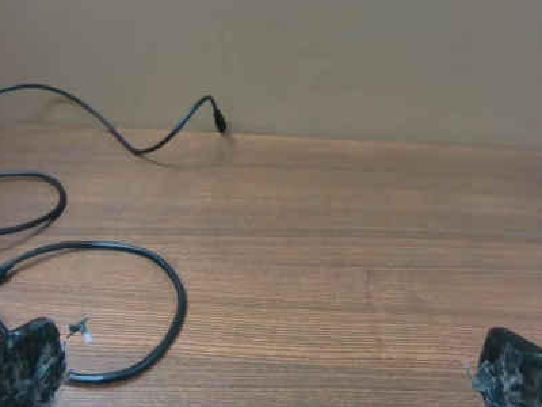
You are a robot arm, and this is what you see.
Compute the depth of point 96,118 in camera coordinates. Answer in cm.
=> 62.5 centimeters
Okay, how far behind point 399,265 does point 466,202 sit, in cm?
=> 9.5 centimeters
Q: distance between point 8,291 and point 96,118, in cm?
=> 34.0 centimeters
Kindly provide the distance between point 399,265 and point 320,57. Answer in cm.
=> 30.6 centimeters
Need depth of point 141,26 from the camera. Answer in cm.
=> 55.7 centimeters
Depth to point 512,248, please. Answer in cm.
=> 41.9 centimeters
